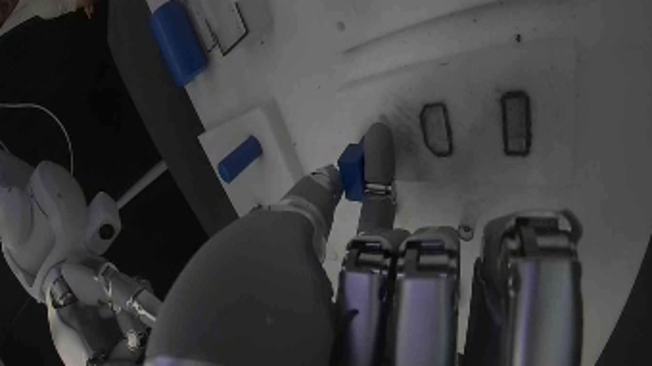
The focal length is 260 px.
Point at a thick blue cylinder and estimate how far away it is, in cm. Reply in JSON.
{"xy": [171, 25], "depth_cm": 18.0}
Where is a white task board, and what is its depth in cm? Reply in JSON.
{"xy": [263, 183], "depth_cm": 24.1}
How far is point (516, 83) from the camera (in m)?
0.081
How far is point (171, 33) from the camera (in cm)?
18.2
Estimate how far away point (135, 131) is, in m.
1.112
